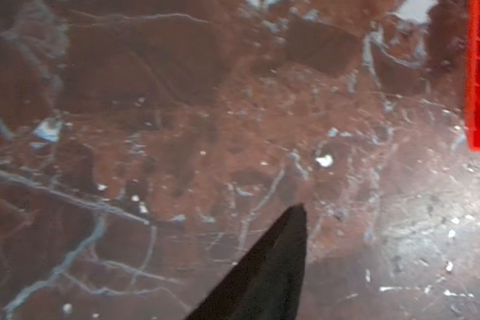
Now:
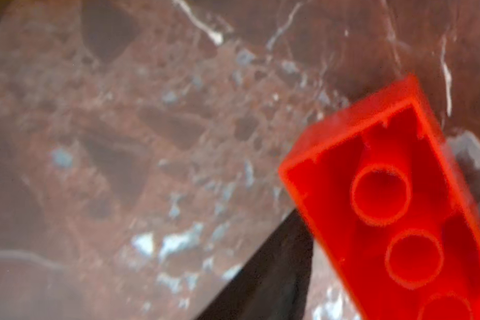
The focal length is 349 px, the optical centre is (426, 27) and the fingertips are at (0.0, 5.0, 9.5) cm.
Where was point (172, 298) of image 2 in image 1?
[272, 37]
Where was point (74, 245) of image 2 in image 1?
[211, 4]
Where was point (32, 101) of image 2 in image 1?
out of view
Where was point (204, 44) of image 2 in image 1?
out of view
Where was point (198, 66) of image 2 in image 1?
out of view
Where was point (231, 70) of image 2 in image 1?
out of view
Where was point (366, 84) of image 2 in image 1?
out of view
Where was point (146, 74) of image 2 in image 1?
out of view
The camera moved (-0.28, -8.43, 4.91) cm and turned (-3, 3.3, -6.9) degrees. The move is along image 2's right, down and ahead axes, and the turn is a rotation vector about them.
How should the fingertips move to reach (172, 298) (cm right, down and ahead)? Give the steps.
Same point in image 1: (272, 37)
Lens distortion: small
Without the rotation = (272, 37) rotated by (3, -3.3, 6.9) degrees = (248, -2)
Shift in y = -2 - 298 = -300 px
Pixels from centre = -2 - 27 = -29 px
Depth = (focal length · move down - pixels from centre · move ahead) / shift = (349 · (-8.43) - (-29) · 4.91) / (-300) = (-2942.07 - (-142.39)) / (-300) = -2799.68 / (-300) = 9.3 cm
Right of the camera ≈ -6.8 cm
Down from the camera ≈ 6.8 cm
From the fingertips = (right, down, depth) - fingertips = (-6.8, 6.8, 9.3) - (0.0, 5.0, 9.5) = (-6.8, 1.8, -0.2) cm
Between the fingers? no
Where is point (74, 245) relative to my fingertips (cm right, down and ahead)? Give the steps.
Same point in image 1: (211, 4)
Lens distortion: small
Without the rotation = (211, 4) rotated by (3, -3.3, 6.9) degrees = (186, -44)
Shift in y = -44 - 245 = -289 px
Pixels from centre = -44 - 27 = -71 px
Depth = (focal length · move down - pixels from centre · move ahead) / shift = (349 · (-8.43) - (-71) · 4.91) / (-289) = (-2942.07 - (-348.61)) / (-289) = -2593.46 / (-289) = 9.0 cm
Right of the camera ≈ -9.1 cm
Down from the camera ≈ 5.2 cm
From the fingertips = (right, down, depth) - fingertips = (-9.1, 5.2, 9.0) - (0.0, 5.0, 9.5) = (-9.1, 0.2, -0.5) cm
Between the fingers? no
